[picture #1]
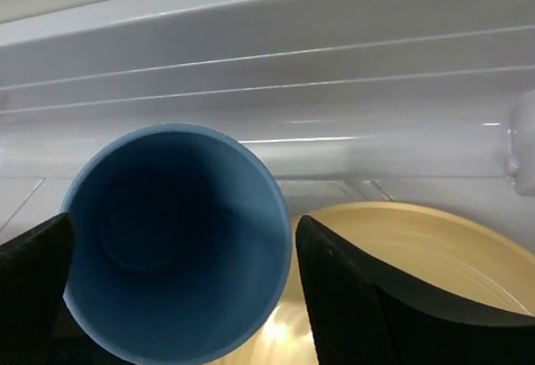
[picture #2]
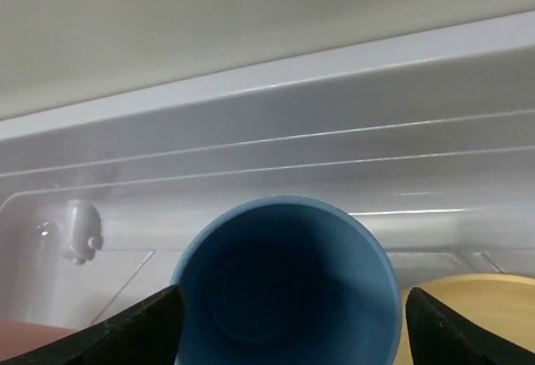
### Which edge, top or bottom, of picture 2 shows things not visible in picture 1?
top

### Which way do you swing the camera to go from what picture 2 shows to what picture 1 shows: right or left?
right

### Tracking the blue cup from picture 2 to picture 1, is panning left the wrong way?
no

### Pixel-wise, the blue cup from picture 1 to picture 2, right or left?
right

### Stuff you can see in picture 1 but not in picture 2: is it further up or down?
down

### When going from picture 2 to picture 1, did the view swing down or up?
down

